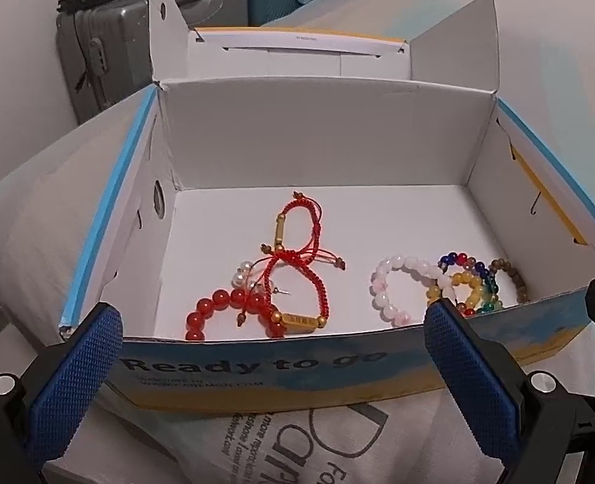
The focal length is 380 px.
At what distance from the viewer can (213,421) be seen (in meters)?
0.23

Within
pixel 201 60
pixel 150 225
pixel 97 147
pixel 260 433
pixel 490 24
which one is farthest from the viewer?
pixel 201 60

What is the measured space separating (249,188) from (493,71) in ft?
0.94

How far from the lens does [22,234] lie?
0.33 metres

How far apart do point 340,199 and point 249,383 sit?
0.23m

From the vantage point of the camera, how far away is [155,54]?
287 mm

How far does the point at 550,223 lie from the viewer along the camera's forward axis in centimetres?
26.9

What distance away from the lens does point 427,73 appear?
18.98 inches

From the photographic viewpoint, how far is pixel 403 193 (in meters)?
0.39

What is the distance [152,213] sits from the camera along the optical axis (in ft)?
0.93

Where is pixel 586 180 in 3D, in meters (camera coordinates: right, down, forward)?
(0.453, -0.080, 0.453)

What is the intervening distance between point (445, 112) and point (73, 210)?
0.39m

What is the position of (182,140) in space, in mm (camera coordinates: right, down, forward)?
(-106, -93, 328)

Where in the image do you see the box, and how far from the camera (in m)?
(263,368), 0.168 m

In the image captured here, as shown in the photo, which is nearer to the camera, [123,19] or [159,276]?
[159,276]

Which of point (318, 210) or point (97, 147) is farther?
point (97, 147)

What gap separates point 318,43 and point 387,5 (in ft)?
2.19

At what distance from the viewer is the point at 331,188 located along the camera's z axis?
1.267ft
